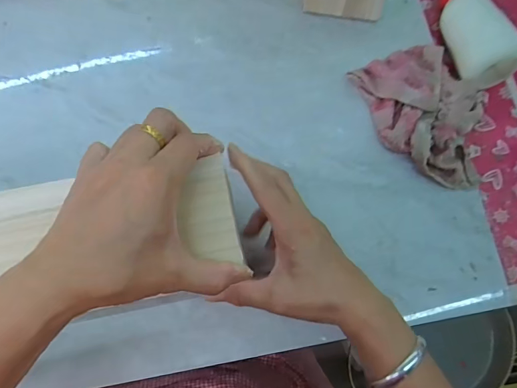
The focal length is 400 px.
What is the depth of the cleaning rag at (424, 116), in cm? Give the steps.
Edges: (439, 45), (440, 185)
Physical size ≈ 14.8 cm
Size in pixels = √((440 - 439)² + (185 - 45)²) = 140 px
Depth = focal length · physical size / size in pixels = 400 · 14.8 / 140 = 42.3 cm
